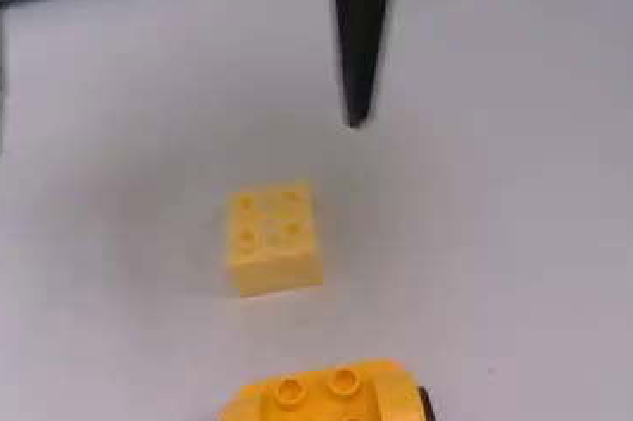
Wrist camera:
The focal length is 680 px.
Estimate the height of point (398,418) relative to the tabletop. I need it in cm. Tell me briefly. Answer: Its height is 3.2 centimetres.
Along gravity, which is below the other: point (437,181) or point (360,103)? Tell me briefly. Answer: It's point (437,181).
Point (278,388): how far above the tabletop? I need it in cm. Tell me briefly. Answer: It's 2.4 centimetres up.
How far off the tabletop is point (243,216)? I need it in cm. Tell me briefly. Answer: It's 2.1 centimetres up.
